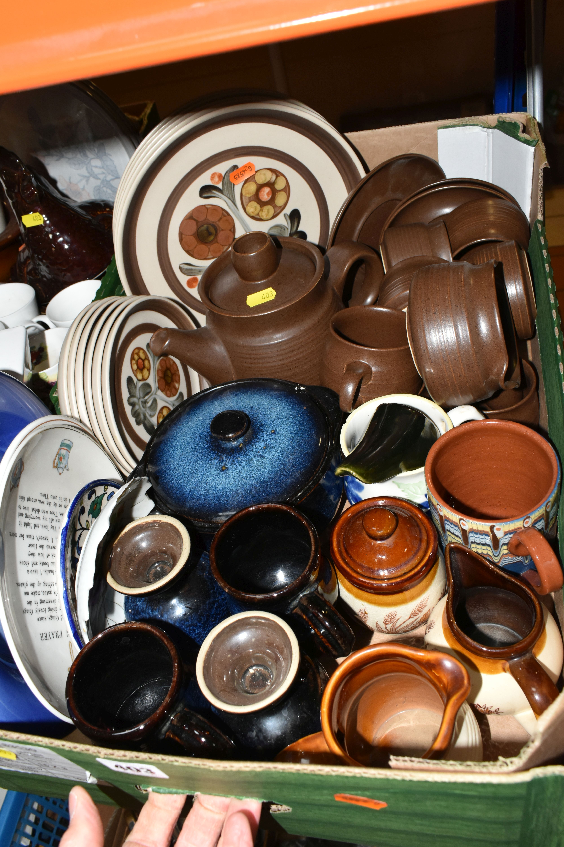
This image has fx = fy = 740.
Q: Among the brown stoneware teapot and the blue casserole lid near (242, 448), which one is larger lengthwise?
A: brown stoneware teapot
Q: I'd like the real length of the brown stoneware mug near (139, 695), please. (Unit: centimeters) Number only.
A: 13.5
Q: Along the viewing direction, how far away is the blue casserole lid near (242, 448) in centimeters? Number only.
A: 63.1
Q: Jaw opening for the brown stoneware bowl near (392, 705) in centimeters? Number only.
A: 10.7
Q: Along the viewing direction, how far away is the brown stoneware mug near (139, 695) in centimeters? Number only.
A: 57.6
